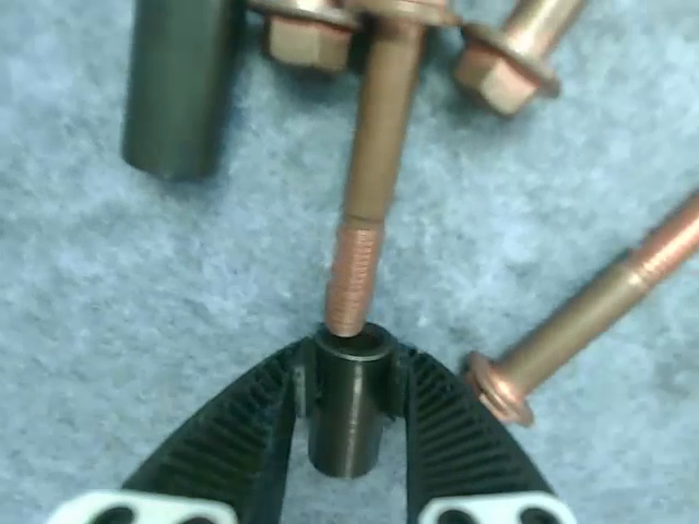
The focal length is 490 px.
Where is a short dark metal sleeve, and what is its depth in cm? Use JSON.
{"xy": [186, 38], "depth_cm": 7.9}
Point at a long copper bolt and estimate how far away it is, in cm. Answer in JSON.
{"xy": [397, 48], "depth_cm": 8.2}
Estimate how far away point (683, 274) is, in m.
0.109
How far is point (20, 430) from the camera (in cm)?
13.4
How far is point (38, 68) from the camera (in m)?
0.095
